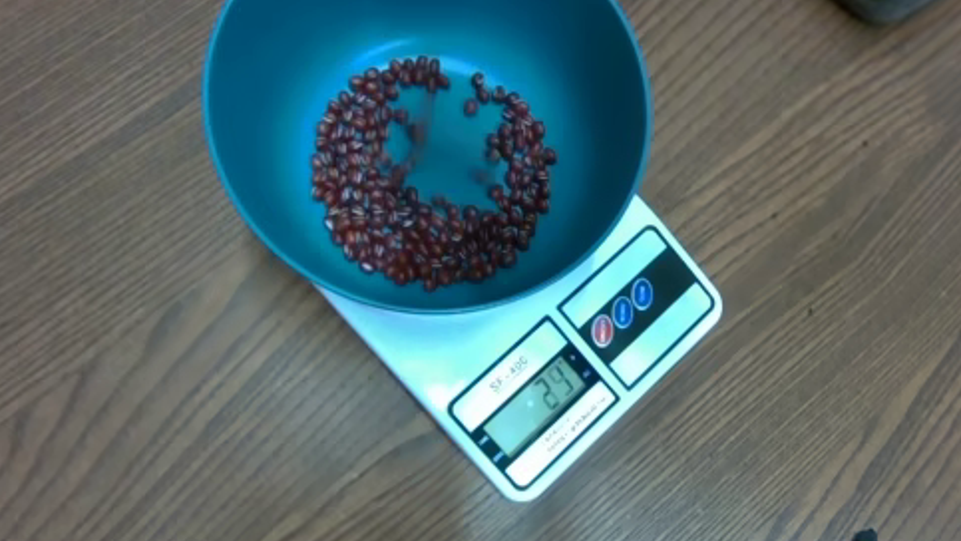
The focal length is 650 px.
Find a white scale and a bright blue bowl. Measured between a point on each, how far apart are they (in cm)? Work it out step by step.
White scale: pixel (524, 372), depth: about 31.3 cm
Bright blue bowl: pixel (552, 46), depth: about 29.4 cm
Gap across the image: about 15.0 cm
Depth gap = 31.3 - 29.4 = 1.9 cm
Total distance = sqrt(gap across the image^2 + depth gap^2) = sqrt(15.0^2 + 1.9^2) = 15.1 cm
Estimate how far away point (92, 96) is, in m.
0.325
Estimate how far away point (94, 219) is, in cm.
31.7
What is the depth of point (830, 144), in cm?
37.8
